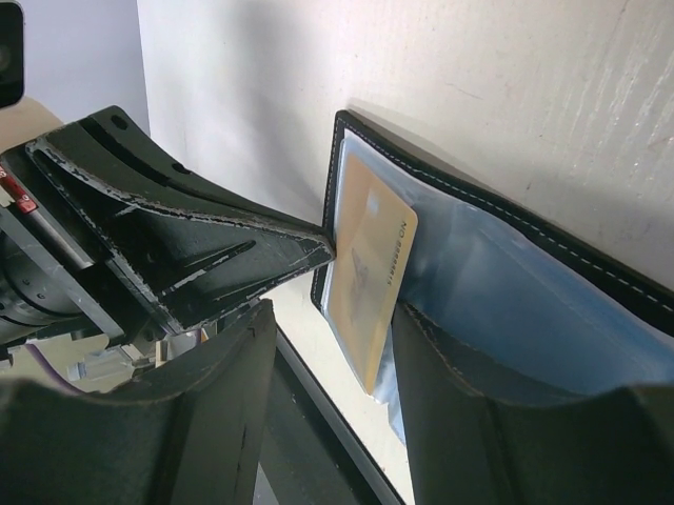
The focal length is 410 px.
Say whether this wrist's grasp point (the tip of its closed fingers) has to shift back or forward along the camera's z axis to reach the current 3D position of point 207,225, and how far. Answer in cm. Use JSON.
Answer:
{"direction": "forward", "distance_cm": 2.6}

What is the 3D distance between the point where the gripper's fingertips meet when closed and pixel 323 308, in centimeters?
6.4

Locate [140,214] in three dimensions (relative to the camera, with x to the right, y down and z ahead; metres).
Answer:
(-0.083, -0.018, 0.172)

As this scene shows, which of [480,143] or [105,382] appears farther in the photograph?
[105,382]

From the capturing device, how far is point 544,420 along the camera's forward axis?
0.043 m

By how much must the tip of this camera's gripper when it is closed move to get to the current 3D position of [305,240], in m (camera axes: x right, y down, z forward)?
(-0.013, -0.025, 0.031)

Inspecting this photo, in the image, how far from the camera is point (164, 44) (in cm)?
41.8

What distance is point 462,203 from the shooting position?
0.120 metres

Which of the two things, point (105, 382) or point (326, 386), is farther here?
point (105, 382)

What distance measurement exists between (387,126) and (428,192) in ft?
0.121

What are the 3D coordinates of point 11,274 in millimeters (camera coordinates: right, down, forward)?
(-148, 7, 184)

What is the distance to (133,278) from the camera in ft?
0.567

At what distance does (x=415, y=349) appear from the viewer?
0.350ft

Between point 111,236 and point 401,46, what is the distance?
0.434 ft

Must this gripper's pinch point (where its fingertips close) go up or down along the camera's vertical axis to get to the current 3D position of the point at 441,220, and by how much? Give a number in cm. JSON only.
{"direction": "up", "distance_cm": 2.9}

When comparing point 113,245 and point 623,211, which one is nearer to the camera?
point 623,211

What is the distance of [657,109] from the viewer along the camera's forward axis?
0.083 m

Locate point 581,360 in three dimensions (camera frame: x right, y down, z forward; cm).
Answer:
(5.9, 2.5, 9.8)

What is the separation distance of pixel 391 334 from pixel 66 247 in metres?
0.131

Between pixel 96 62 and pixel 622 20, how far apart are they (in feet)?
2.191

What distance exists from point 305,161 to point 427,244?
0.098m

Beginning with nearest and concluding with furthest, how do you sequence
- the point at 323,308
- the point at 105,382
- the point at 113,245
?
the point at 113,245
the point at 323,308
the point at 105,382

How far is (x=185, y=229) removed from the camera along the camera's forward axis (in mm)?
176

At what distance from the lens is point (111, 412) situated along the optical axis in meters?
0.042

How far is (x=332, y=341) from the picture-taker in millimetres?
219

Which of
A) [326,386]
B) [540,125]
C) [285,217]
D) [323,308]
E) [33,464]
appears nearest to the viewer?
[33,464]

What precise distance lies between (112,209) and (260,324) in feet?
0.305
